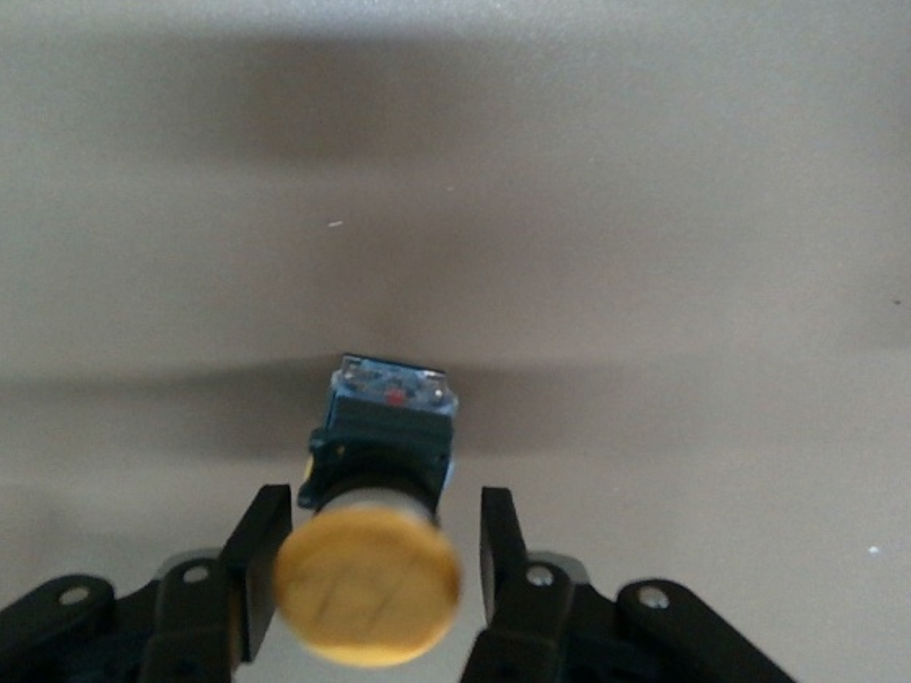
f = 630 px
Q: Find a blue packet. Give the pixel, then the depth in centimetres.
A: Blue packet not visible.
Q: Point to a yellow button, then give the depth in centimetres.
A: 370,569, 12.1 cm
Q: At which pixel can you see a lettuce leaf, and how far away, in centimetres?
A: No lettuce leaf visible.
